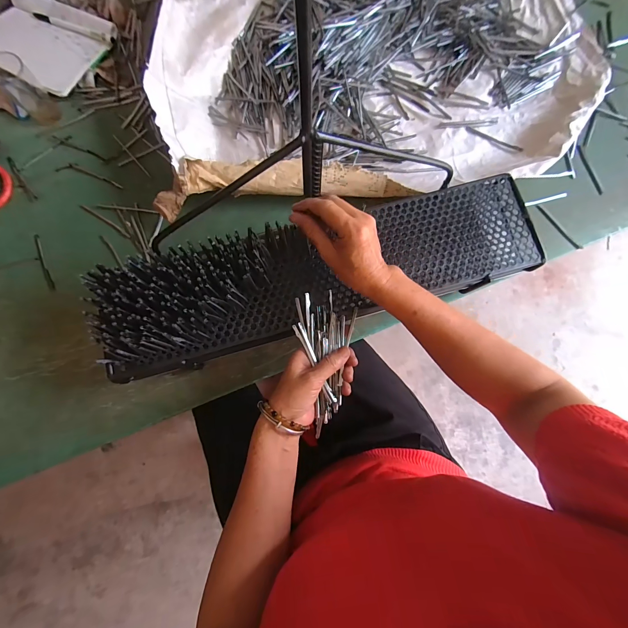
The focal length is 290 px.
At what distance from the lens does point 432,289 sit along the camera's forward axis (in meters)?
0.399

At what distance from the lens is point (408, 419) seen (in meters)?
0.453

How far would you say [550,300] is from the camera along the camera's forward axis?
1.155 metres

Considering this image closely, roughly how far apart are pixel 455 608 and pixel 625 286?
1.534m

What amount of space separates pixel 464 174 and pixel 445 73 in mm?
219

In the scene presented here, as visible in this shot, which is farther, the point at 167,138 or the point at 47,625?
the point at 47,625

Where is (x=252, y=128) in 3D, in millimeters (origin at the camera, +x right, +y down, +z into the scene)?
(-109, -330, 527)

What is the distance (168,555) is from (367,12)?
151.9cm

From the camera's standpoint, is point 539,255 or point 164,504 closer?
point 539,255

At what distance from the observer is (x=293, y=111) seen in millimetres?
534

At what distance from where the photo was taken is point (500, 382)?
1.024 ft

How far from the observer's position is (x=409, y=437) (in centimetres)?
43.8

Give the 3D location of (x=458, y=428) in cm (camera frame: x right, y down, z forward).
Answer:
(50.8, 40.5, 102.4)

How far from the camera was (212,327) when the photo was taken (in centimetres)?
38.4

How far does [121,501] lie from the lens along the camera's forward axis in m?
1.003

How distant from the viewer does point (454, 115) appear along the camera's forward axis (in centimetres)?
53.7

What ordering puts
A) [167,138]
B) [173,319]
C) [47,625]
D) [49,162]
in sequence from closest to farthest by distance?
[173,319]
[167,138]
[49,162]
[47,625]

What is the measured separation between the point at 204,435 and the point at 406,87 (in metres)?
0.737

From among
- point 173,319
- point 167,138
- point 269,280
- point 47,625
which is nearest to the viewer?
point 173,319

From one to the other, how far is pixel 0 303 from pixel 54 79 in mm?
391

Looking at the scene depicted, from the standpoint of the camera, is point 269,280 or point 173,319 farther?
point 269,280

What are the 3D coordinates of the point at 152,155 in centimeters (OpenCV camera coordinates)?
(-28.2, -27.6, 51.8)

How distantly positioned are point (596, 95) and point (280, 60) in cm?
55.3
